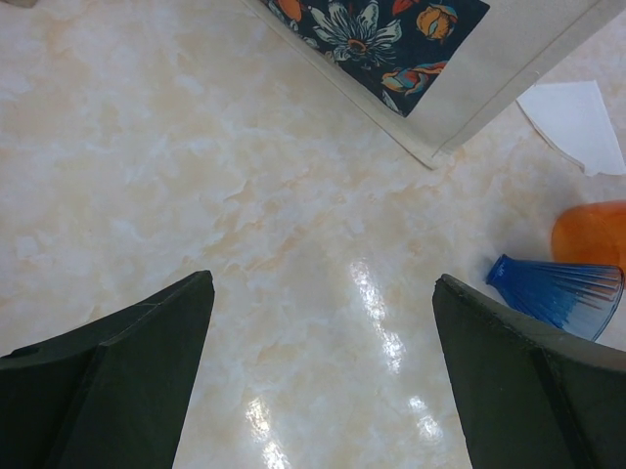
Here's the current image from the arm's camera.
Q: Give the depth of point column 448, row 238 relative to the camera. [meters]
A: about 0.351m
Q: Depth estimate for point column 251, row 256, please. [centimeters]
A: about 30.8cm
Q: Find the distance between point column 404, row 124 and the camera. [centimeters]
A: about 34.9cm
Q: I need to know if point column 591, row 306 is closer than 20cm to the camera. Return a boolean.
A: false
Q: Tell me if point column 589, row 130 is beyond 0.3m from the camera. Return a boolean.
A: true
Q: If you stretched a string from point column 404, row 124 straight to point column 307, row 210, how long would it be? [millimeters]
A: about 121mm
